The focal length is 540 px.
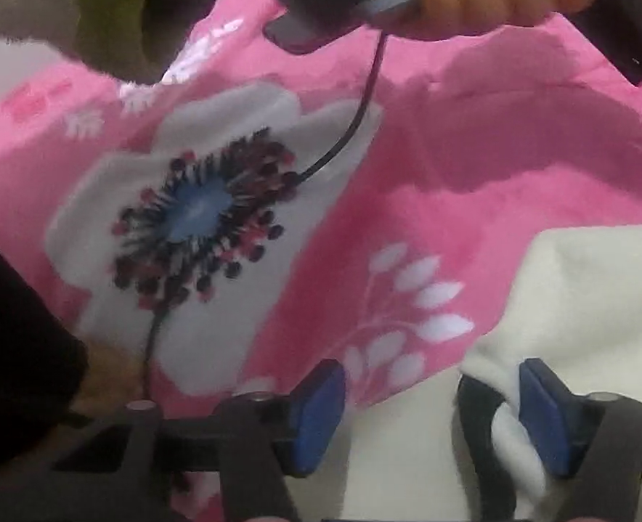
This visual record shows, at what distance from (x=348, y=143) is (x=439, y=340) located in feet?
0.46

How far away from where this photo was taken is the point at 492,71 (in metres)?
0.33

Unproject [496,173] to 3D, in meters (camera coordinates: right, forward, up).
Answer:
(0.091, 0.270, 0.046)

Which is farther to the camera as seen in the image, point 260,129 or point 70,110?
point 70,110

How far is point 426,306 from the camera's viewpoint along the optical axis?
9.35 inches

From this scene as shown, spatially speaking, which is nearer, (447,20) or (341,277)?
(447,20)

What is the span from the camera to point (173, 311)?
0.28 metres

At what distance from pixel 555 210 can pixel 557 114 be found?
0.248 ft

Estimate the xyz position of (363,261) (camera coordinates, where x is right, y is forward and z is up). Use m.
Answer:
(0.020, 0.258, 0.000)

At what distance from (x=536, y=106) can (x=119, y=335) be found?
0.27 meters

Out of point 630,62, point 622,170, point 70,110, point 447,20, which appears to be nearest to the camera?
point 447,20

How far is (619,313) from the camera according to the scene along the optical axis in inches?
5.95

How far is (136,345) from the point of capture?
0.28m

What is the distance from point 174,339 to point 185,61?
0.28 meters

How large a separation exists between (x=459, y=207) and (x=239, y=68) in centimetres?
24.0

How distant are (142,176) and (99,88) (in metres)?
0.18

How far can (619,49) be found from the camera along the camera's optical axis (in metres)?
0.22

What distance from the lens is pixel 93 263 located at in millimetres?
324

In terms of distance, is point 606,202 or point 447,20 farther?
point 606,202

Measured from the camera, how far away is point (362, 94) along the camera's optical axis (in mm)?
343

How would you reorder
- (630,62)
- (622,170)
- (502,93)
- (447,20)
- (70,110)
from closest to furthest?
(447,20) < (630,62) < (622,170) < (502,93) < (70,110)

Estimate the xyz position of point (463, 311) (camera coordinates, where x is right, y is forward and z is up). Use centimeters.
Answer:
(6.2, 23.0, -2.2)

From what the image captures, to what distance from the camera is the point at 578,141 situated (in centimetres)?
27.0
